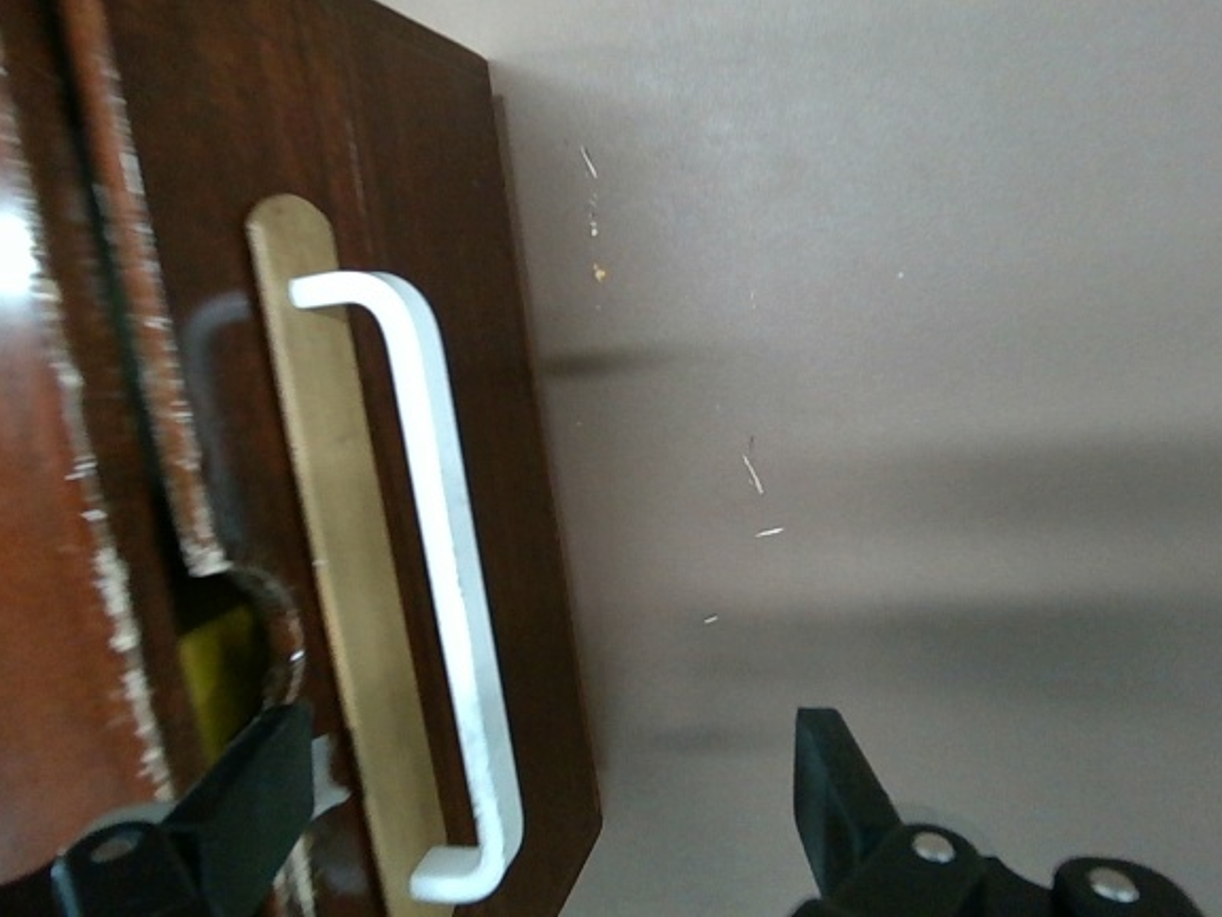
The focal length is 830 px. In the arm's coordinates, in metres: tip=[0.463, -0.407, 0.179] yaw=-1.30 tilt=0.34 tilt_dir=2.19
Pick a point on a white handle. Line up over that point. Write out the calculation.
White handle: pixel (452, 873)
Where the gripper would land: (725, 480)
Error right in the picture ≈ -0.039 m
Error up in the picture ≈ -0.062 m
Picture right, in the arm's axes = (cos(yaw), sin(yaw)) = (cos(-1.30), sin(-1.30)) = (0.267, -0.964)
Picture up, in the arm's axes = (-sin(yaw), cos(yaw)) = (0.964, 0.267)
Move = error right × picture right + error up × picture up = -0.039 × (0.267, -0.964) + (-0.062) × (0.964, 0.267) = (-0.070, 0.021) m
New position = tip + move = (0.463, -0.407) + (-0.070, 0.021) = (0.393, -0.386) m
Length of the move = √((-0.070)² + 0.021²) = 0.073 m
Lined up before the move (within 0.02 m)? 0.073 ≥ 0.02, so no
